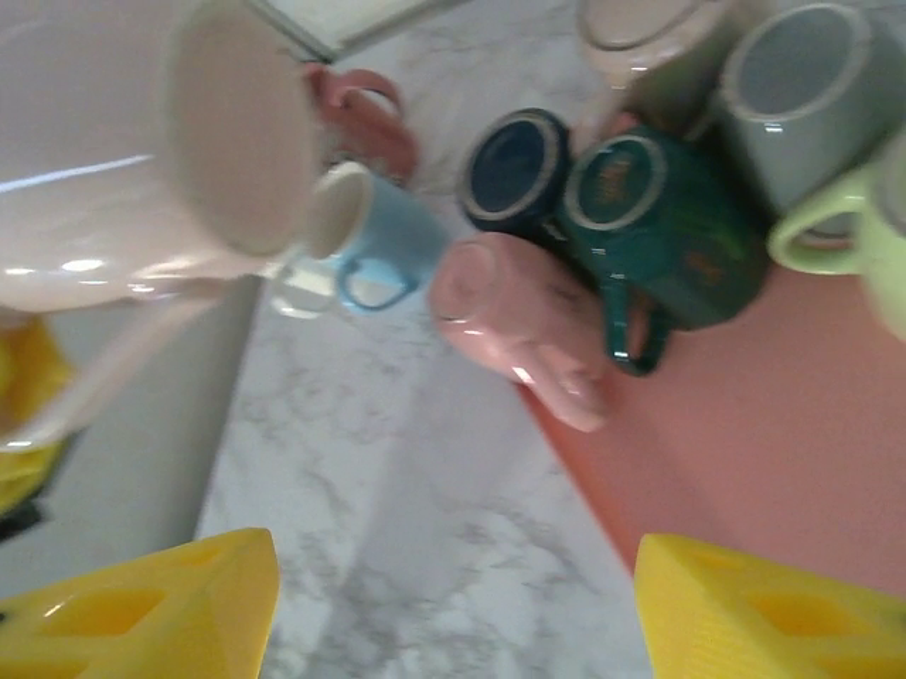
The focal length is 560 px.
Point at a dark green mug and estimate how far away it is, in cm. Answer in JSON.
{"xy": [653, 219], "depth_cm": 24.3}
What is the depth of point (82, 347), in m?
0.601
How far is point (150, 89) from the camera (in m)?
0.092
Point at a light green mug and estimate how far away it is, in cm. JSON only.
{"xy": [869, 191], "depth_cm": 19.5}
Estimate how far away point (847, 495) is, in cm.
26.0
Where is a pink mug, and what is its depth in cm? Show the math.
Location: (511, 307)
Edge pixels: (501, 372), (569, 273)
Size in pixels = sqrt((569 - 501)^2 + (372 - 273)^2) = 120 px
Real size: about 6.8 cm
Distance from the camera = focal length * real size / size in pixels = 560 * 6.8 / 120 = 31.7 cm
